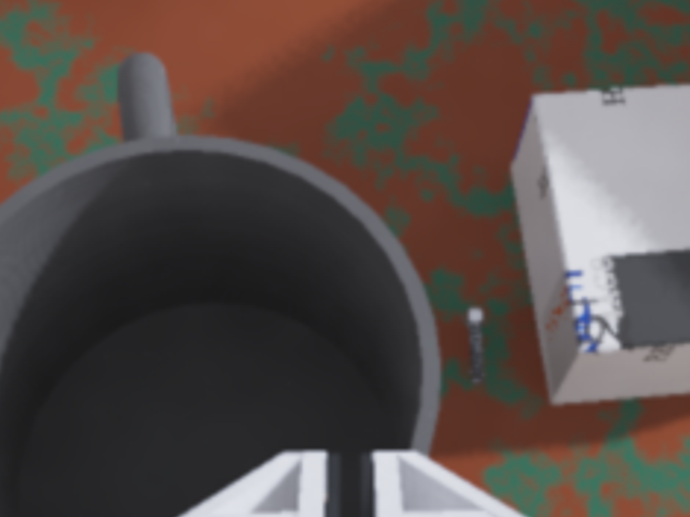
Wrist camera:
For the log: distance between the bolt at (477,359) and the mug at (160,351), in centimetres?
Answer:
7.4
Estimate depth: the box at (673,242). I need it in centimetres.
Answer:
27.2
How far is the bolt at (477,359) from where the picture was taken, in centimetres?
Answer:
29.6
Tell me how far into the scene the mug at (160,351) sits, measured from the camera. I need it in centimetres.
Answer:
29.4
Give the depth of the point at (24,215) relative to the camera. I need it in centimetres.
Answer:
22.8
i need the depth for the point at (565,371)
I need it in centimetres.
Answer:
27.7
Find which of the point at (465,127) and the point at (1,500) lies farther from the camera.
Answer:
point at (465,127)
Which of the point at (509,95) and the point at (168,274) is the camera farther from?
Answer:
point at (509,95)
